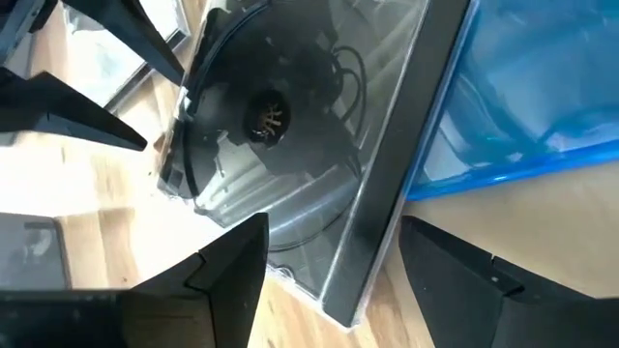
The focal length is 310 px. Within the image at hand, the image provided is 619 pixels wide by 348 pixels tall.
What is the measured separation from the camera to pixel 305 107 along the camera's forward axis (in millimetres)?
143

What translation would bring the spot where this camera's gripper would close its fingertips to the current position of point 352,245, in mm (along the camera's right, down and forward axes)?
(6, 7, 12)

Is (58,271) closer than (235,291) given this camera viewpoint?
No

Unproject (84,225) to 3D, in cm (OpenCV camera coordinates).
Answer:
(-17.4, 3.7, 23.7)

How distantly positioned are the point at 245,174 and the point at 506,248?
11.5 cm

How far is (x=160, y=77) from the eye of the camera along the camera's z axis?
211 millimetres

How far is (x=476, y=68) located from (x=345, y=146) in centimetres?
5.4

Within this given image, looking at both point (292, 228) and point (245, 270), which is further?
point (292, 228)

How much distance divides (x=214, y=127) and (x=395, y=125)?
0.101 metres

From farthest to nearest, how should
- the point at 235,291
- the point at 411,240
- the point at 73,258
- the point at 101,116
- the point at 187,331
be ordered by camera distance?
the point at 73,258, the point at 101,116, the point at 411,240, the point at 235,291, the point at 187,331

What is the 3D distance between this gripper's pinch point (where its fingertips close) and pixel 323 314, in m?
0.040

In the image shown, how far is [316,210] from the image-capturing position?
0.133 metres

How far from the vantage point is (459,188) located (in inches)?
4.25

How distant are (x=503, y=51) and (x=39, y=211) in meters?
0.360

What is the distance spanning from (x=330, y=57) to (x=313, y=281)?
9.7cm

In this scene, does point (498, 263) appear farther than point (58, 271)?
No

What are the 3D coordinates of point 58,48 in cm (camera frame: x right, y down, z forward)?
(-24.3, -12.3, 29.7)

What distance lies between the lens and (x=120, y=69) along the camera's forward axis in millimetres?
235

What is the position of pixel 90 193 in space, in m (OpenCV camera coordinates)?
(-0.170, 0.013, 0.239)

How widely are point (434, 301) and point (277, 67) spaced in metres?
0.123

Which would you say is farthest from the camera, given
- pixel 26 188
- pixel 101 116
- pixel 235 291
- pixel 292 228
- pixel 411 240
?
pixel 26 188

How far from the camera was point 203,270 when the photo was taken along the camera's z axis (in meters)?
0.066

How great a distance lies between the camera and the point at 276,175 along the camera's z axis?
0.484 ft

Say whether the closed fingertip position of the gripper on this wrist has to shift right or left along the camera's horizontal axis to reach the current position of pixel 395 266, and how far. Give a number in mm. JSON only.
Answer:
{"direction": "right", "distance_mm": 22}

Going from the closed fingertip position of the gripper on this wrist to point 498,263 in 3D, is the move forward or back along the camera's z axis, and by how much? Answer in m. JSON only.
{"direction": "back", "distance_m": 0.038}

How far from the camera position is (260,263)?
0.306ft

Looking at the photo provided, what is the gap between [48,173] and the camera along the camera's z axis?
276mm
